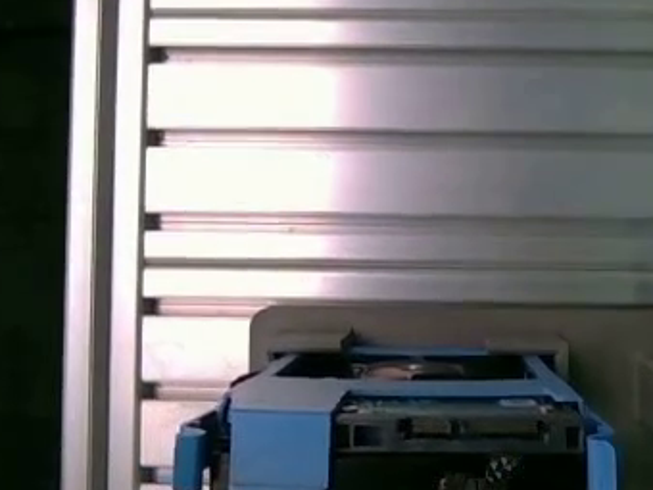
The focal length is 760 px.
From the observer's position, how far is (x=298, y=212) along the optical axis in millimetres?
362

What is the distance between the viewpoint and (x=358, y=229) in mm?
358

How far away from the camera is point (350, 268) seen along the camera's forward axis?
359 mm

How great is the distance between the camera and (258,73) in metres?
0.364

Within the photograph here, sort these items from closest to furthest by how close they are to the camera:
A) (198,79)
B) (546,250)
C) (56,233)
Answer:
(546,250) < (198,79) < (56,233)

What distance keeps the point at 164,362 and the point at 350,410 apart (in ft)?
0.587

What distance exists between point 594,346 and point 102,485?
23.9 cm

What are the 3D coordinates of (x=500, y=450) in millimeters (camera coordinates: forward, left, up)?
(199, -46, -54)

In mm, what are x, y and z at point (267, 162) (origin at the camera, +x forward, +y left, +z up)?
(364, 27, 39)

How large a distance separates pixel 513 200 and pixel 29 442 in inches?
41.11

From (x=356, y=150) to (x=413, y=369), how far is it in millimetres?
117

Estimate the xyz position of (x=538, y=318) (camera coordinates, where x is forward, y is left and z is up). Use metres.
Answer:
(0.341, -0.097, -0.034)

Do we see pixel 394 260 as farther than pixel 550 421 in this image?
Yes

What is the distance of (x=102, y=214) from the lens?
1.234ft

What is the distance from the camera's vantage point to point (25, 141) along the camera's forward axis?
119.5 centimetres

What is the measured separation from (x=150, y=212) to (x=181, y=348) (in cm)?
6.6

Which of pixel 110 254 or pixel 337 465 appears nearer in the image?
pixel 337 465

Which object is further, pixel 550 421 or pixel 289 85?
pixel 289 85

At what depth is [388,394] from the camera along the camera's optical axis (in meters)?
0.233

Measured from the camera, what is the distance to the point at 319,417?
0.202 meters

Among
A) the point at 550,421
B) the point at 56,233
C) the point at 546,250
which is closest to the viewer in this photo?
the point at 550,421

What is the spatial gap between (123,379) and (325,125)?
15.2 cm

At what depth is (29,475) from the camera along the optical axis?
1197 mm
